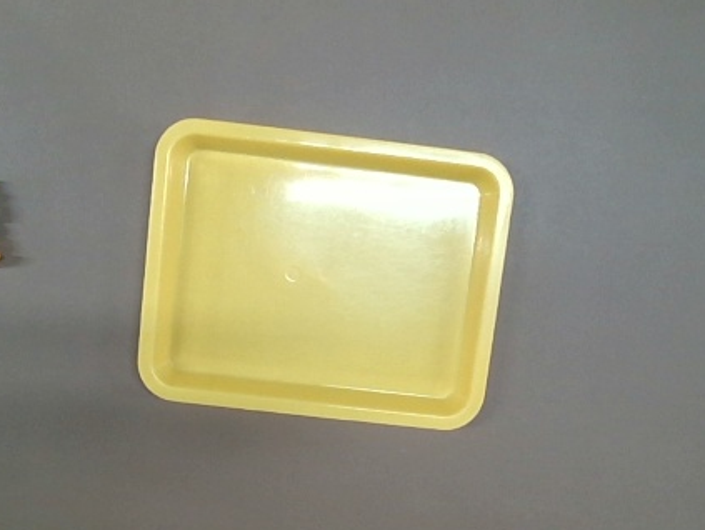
> Could you estimate how far the spot at pixel (x=217, y=157) is from the camera (centimeters)? Answer in a sentence.
The camera sees the spot at pixel (x=217, y=157) at a depth of 62.4 cm.
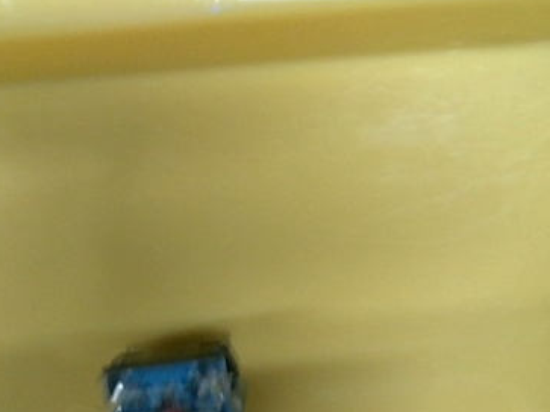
> Could you estimate how far the spot at pixel (x=432, y=249) is from the camera (centimeters)? Answer in a sentence.
The camera sees the spot at pixel (x=432, y=249) at a depth of 17.0 cm.
